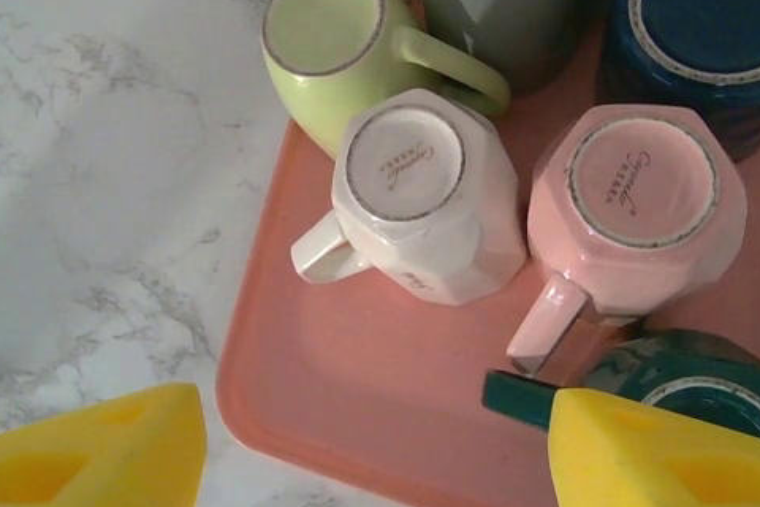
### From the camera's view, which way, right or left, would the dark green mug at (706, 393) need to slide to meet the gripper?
left

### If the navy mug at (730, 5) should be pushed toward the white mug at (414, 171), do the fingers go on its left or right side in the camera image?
right

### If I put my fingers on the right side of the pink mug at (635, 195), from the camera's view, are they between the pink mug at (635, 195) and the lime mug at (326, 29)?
no

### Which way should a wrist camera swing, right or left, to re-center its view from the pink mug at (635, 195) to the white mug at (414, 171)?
left

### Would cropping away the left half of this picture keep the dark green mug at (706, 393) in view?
yes

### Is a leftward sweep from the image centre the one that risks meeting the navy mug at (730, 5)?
no

